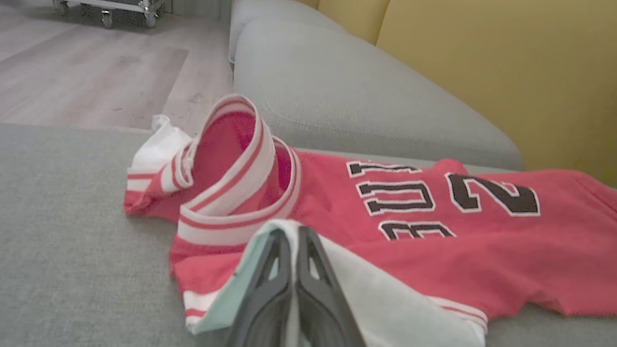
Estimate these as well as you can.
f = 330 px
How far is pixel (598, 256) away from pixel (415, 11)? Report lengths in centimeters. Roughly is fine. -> Just about 124 cm.
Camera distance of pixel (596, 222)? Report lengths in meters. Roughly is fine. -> Estimated at 0.29 m.
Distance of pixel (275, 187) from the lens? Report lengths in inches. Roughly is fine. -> Close to 8 in.
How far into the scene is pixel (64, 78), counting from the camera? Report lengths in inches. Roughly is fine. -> I'd estimate 53 in.
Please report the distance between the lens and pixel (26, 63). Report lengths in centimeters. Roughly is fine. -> I'd estimate 140 cm.
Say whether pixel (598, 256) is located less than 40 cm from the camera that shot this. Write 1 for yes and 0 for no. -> 1
